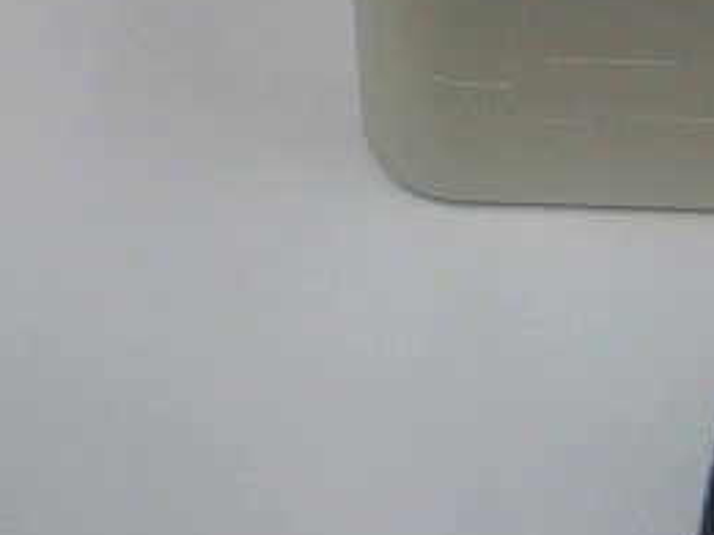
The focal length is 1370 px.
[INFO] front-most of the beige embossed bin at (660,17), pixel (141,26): beige embossed bin at (660,17)
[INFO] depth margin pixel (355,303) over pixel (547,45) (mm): 56
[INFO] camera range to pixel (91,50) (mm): 476
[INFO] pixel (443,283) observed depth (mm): 425
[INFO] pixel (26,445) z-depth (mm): 391
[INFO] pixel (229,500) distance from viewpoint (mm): 384
